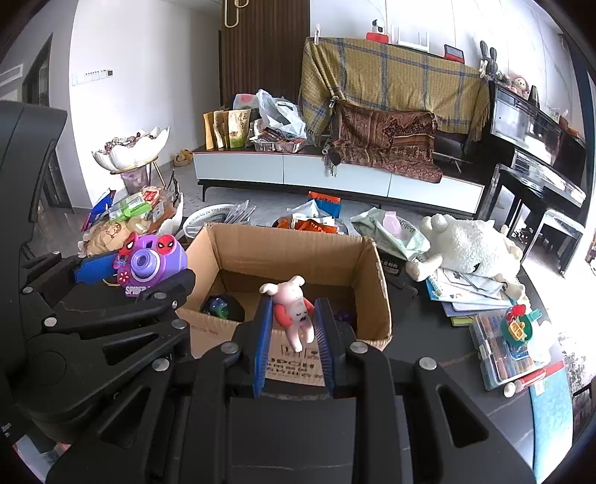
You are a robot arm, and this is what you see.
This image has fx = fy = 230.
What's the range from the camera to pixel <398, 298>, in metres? Somewhere near 0.354 m.
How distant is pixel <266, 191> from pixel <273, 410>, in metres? They're about 1.594 m apart.
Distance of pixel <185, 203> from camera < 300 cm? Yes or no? Yes
